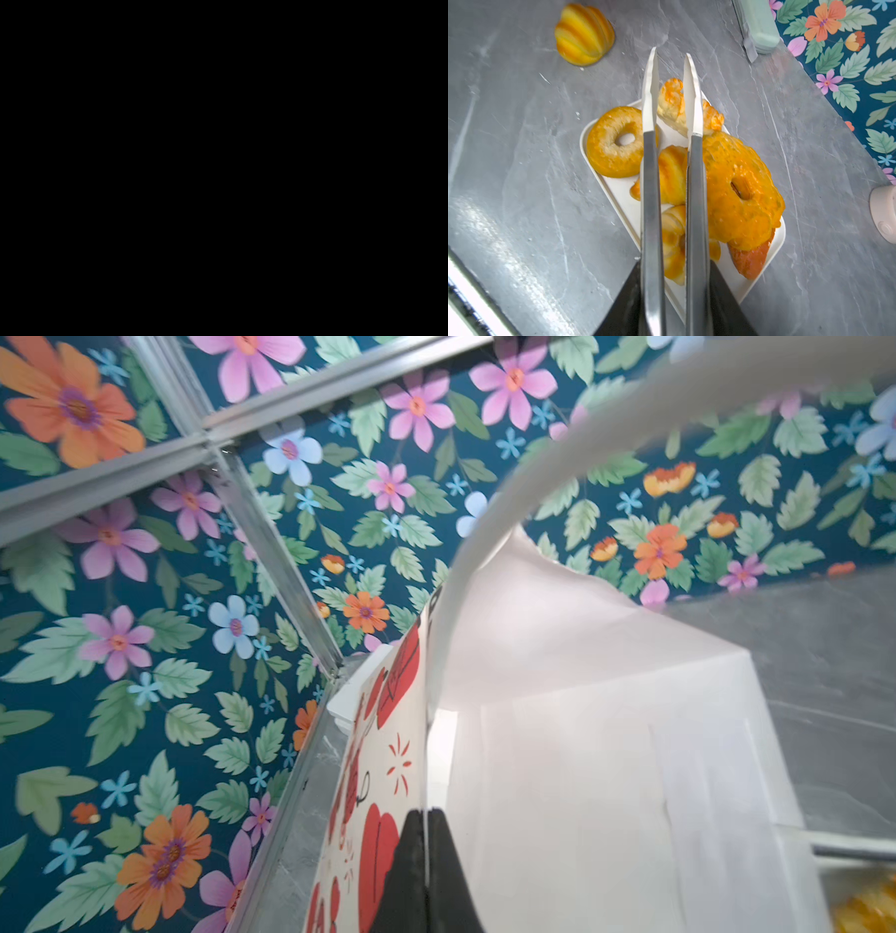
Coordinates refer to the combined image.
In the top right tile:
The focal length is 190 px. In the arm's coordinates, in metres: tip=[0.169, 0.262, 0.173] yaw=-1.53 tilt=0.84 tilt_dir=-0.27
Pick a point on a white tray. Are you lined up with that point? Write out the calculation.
White tray: at (622, 209)
Where the gripper would land if lowered straight down: (630, 245)
Offset right in the image ≈ -0.013 m
Offset up in the image ≈ 0.042 m
Image right, in the arm's axes = (cos(yaw), sin(yaw)) = (cos(-1.53), sin(-1.53)) = (0.041, -0.999)
Image up, in the arm's axes = (-sin(yaw), cos(yaw)) = (0.999, 0.041)
Move = offset right × image right + offset up × image up = -0.013 × (0.041, -0.999) + 0.042 × (0.999, 0.041) = (0.041, 0.015) m
Target = tip + move = (0.169, 0.262) + (0.041, 0.015) = (0.210, 0.277) m
Distance to move = √(0.041² + 0.015²) = 0.044 m
Lined up (within 0.02 m)? 0.044 ≥ 0.02, so no
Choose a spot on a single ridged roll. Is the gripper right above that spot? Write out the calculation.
Single ridged roll: at (583, 35)
Where the gripper would land if lowered straight down: (630, 245)
Offset right in the image ≈ -0.086 m
Offset up in the image ≈ 0.256 m
Image right, in the arm's axes = (cos(yaw), sin(yaw)) = (cos(-1.53), sin(-1.53)) = (0.041, -0.999)
Image up, in the arm's axes = (-sin(yaw), cos(yaw)) = (0.999, 0.041)
Move = offset right × image right + offset up × image up = -0.086 × (0.041, -0.999) + 0.256 × (0.999, 0.041) = (0.252, 0.096) m
Target = tip + move = (0.169, 0.262) + (0.252, 0.096) = (0.421, 0.358) m
Distance to move = √(0.252² + 0.096²) = 0.270 m
Lined up (within 0.02 m)? 0.270 ≥ 0.02, so no
